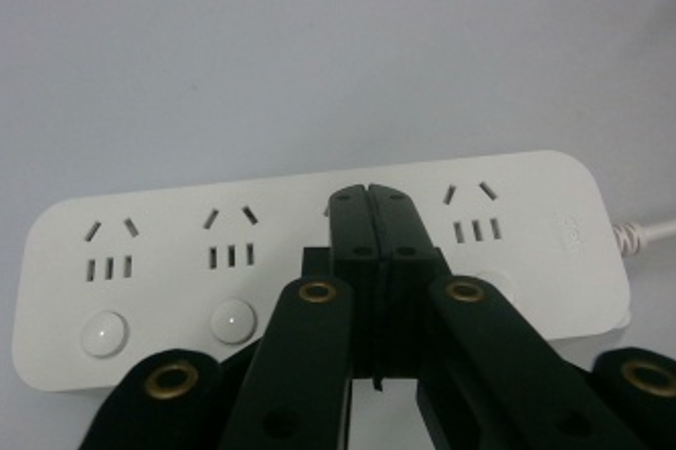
Set the gripper width for the round button at (x=102, y=337): how wide is it, in inches? Tell me briefly. Just about 0.6 inches.
The round button at (x=102, y=337) is how far from the camera, in inches? Tell me briefly. Somewhere near 5.5 inches.
distance the power strip at (x=158, y=268) and the round button at (x=102, y=337)
(in inches) Tell me briefly. Best guess: 1.1 inches.
